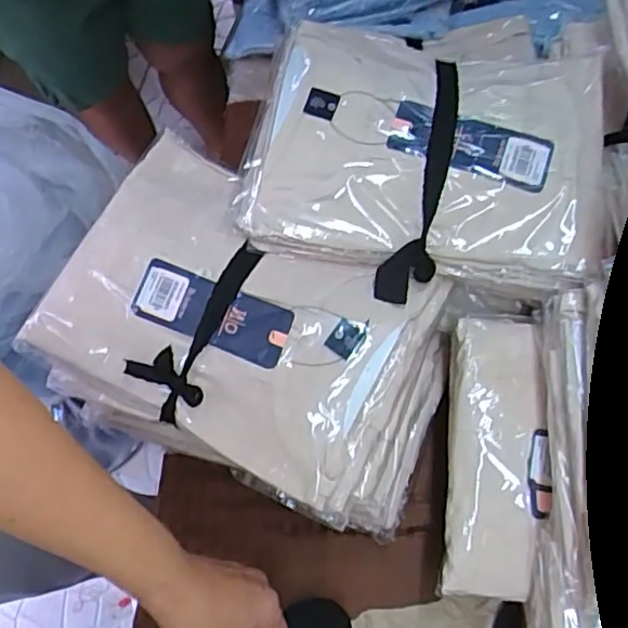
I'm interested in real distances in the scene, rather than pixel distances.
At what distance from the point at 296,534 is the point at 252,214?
0.292m

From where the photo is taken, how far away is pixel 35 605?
114.0cm

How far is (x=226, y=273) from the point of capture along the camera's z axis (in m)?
0.474

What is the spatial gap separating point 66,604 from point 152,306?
3.019 ft

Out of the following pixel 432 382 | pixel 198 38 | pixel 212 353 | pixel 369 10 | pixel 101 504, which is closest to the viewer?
pixel 101 504

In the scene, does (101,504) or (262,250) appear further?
(262,250)

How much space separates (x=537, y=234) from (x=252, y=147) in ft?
0.774

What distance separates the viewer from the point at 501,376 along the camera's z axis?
0.485 m

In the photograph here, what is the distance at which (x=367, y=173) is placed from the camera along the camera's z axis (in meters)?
0.468

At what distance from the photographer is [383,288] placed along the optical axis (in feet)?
1.529

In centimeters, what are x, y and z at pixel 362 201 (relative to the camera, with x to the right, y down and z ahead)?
(3.6, -8.4, 46.8)

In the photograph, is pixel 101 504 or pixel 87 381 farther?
pixel 87 381

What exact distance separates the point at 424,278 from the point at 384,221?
0.054 meters

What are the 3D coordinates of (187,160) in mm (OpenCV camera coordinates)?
(-108, -131, 533)

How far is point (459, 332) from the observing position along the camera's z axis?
500 millimetres

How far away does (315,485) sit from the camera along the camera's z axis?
1.424 feet

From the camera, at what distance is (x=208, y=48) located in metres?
1.245

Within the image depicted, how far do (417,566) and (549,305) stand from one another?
10.24 inches

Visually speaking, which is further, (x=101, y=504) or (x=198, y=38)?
(x=198, y=38)

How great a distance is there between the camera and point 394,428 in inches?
18.45

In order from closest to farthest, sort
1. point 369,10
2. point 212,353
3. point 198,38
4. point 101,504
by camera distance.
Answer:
point 101,504
point 212,353
point 369,10
point 198,38

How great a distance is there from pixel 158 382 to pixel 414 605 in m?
0.300

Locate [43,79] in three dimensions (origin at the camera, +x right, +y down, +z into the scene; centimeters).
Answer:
(-45.1, -39.2, 104.3)
